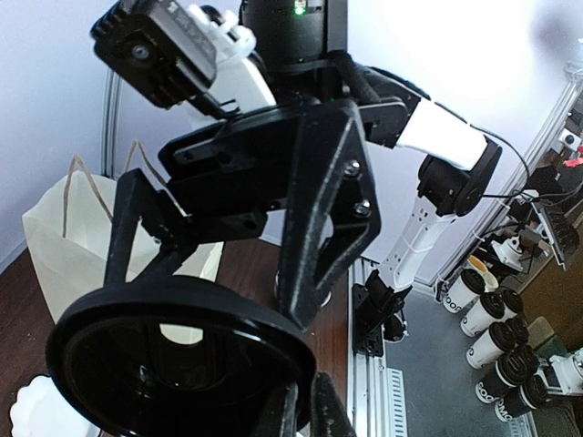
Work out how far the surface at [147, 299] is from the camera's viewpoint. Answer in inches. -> It's roughly 2.5 inches from the lens.
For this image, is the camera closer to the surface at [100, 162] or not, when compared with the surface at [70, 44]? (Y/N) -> N
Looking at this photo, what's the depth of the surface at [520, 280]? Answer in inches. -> It's about 106.6 inches away.
